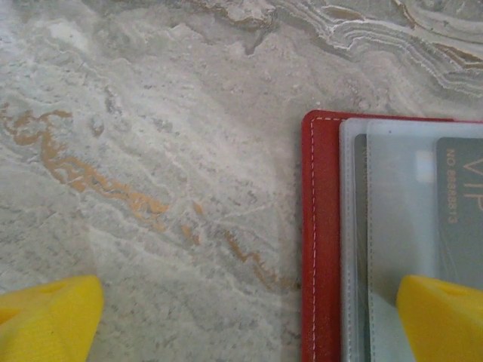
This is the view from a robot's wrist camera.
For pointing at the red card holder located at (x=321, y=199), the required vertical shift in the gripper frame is up.
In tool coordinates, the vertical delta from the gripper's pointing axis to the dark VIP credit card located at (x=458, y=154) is 3.4 cm up.
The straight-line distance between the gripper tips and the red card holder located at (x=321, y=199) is 4.0 cm.
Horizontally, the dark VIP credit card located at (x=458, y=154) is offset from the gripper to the right.
